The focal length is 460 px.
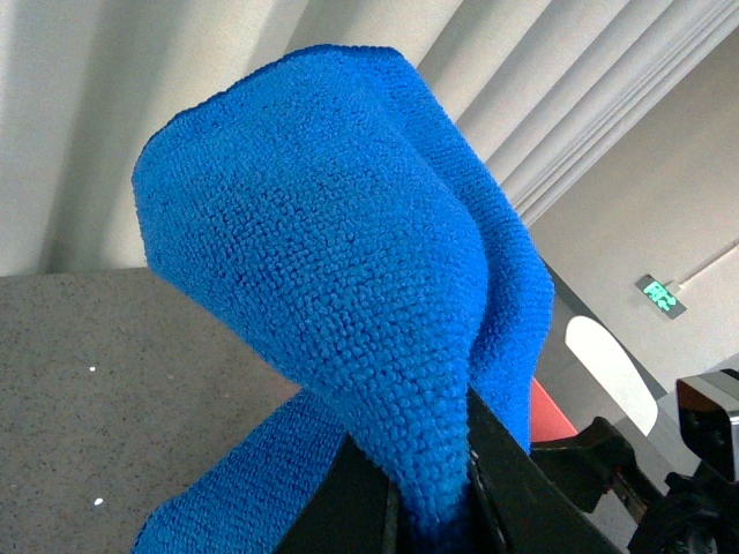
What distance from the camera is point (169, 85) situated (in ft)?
1.30

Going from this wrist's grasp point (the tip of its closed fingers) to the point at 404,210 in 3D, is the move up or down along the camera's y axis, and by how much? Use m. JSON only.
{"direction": "up", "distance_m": 0.036}

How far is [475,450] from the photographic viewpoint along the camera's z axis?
71 mm

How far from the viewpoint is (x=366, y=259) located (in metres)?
0.08

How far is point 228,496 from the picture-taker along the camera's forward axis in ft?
0.34

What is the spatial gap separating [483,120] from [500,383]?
0.67m

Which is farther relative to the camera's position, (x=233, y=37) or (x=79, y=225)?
(x=79, y=225)

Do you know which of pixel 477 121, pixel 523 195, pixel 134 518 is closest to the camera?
pixel 134 518

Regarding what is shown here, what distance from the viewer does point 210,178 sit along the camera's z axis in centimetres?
10.0

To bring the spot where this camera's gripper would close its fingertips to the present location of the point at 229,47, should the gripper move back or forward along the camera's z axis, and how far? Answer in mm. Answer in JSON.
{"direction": "forward", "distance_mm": 265}

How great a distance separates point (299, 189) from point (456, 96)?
578 mm

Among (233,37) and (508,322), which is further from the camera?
(233,37)

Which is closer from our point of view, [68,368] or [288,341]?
[288,341]

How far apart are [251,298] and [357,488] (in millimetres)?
38

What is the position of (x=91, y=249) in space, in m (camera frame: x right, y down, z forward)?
(-0.318, -0.039, 0.525)

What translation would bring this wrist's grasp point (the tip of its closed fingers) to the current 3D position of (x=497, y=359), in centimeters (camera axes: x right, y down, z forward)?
(2.3, -0.3, 1.3)

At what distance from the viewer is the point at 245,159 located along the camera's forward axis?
0.10 meters

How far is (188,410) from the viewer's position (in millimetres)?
454

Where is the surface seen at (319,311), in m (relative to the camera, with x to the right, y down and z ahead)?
(-0.008, 0.004, 0.076)

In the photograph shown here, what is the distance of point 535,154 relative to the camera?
0.94 m

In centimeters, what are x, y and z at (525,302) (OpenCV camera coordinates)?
(4.1, 0.5, 12.0)

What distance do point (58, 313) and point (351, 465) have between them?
48.4 centimetres

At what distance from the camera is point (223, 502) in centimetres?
10.4

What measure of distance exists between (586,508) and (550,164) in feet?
2.79

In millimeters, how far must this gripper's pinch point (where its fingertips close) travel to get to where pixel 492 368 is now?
24

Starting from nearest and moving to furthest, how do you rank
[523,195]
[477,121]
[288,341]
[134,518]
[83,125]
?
1. [288,341]
2. [134,518]
3. [83,125]
4. [477,121]
5. [523,195]

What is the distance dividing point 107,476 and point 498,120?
0.67 metres
